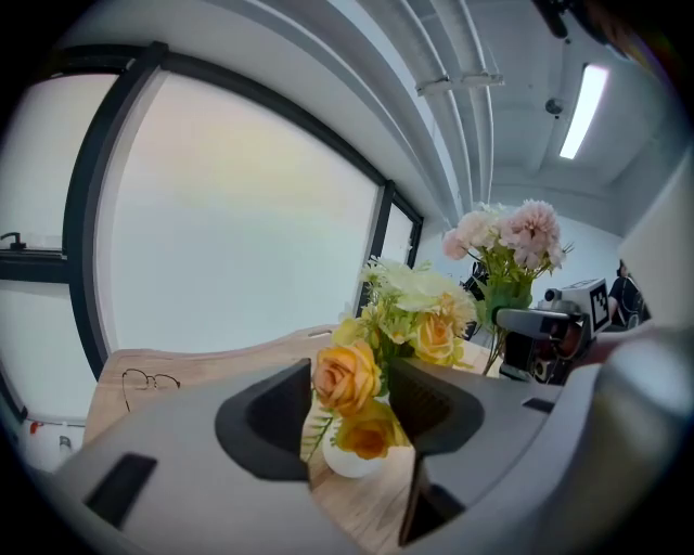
In three-dimensional space, how far apart are the spot at pixel (219, 304) and the spot at pixel (441, 178)? Don't use digits.
One hundred seventy-nine centimetres
In three-dimensional space, how far apart are the spot at pixel (226, 168) and the spot at pixel (242, 320)? Don't use digits.
Sixty-eight centimetres
In three-dimensional space, how far apart are the spot at pixel (384, 209) and the spot at pixel (282, 318)? Don't use digits.
One hundred five centimetres
Is the spot at pixel (226, 168) or is the spot at pixel (384, 209) the farther one from the camera?
The spot at pixel (384, 209)
